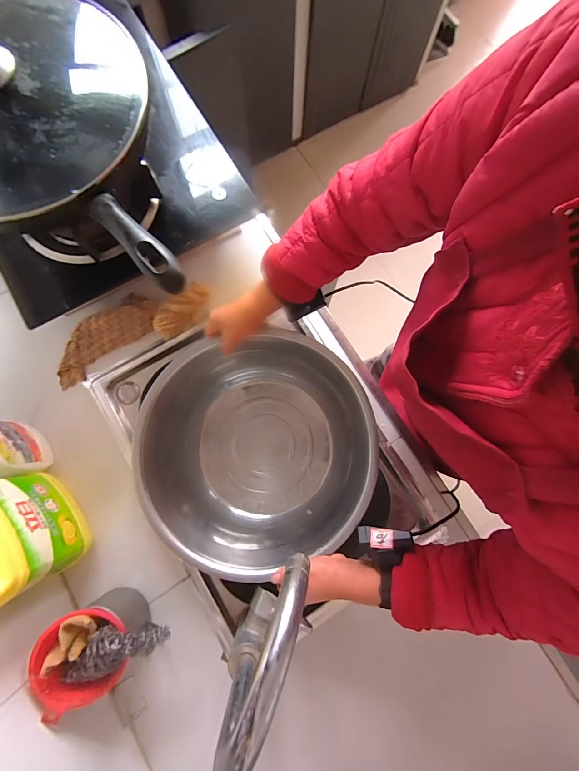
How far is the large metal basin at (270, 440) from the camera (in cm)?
53.4
